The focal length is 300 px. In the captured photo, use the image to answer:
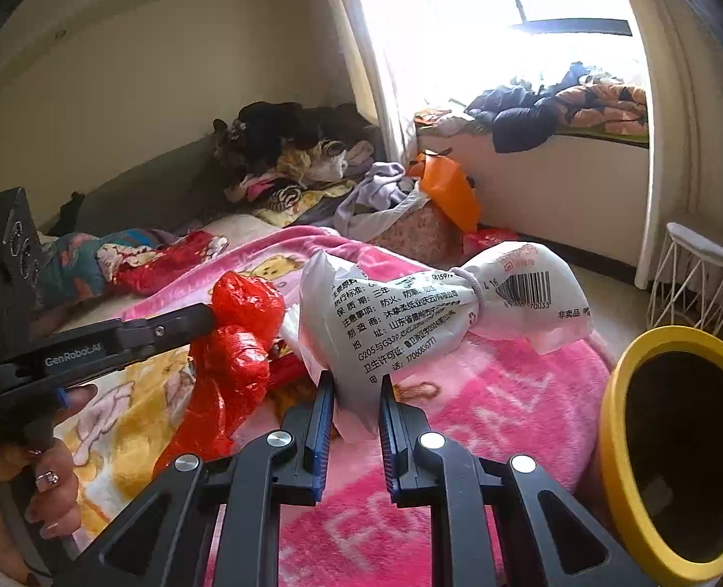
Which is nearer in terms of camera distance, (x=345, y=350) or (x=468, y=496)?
(x=468, y=496)

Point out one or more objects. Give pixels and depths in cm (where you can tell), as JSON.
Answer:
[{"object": "white bag", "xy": [406, 313], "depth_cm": 11.0}, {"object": "yellow bin", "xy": [623, 426]}]

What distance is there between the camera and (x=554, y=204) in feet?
3.934

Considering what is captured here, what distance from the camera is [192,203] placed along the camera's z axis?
1.807 m

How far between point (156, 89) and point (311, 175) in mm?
1582

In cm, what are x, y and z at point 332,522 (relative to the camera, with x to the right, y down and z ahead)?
(-2.0, 16.2, 16.8)

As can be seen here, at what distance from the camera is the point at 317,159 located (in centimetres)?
159.9

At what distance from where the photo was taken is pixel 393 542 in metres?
0.150

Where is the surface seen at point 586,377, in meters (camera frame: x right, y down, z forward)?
(0.226, 0.081, 0.231)

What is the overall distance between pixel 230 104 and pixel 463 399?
99.83 inches

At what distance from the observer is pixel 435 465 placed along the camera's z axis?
0.069 metres

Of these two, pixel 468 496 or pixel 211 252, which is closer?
pixel 468 496

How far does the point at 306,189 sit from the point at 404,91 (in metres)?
0.883

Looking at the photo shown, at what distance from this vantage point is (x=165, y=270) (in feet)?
3.001

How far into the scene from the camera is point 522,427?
20.7 cm

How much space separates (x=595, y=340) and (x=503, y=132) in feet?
4.297

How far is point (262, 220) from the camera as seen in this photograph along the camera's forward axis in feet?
5.078

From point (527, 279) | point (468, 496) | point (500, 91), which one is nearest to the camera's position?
point (468, 496)
